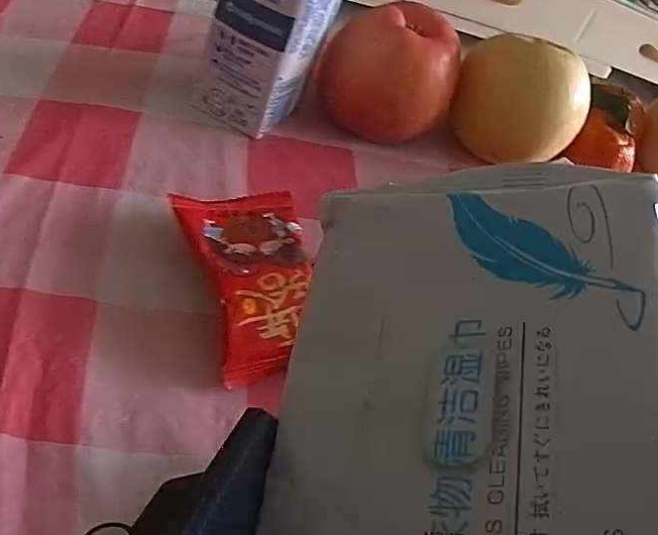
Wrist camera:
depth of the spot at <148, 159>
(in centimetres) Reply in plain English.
The estimated depth of the spot at <148, 159> from the camera is 27 cm.
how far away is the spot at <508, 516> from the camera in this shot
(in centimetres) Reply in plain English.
The spot at <508, 516> is at a depth of 9 cm.
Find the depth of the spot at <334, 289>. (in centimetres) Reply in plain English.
The spot at <334, 289> appears at a camera distance of 13 cm.
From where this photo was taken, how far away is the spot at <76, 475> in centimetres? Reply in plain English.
The z-distance from the camera to the spot at <76, 475> is 17 cm.
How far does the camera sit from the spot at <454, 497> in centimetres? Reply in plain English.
The distance between the camera and the spot at <454, 497> comes out to 9 cm.
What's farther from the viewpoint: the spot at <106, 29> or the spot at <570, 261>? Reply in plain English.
For the spot at <106, 29> versus the spot at <570, 261>, the deeper object is the spot at <106, 29>.
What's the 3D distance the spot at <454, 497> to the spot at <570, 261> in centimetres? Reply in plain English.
In the real scene, the spot at <454, 497> and the spot at <570, 261> are separated by 5 cm, point to point.
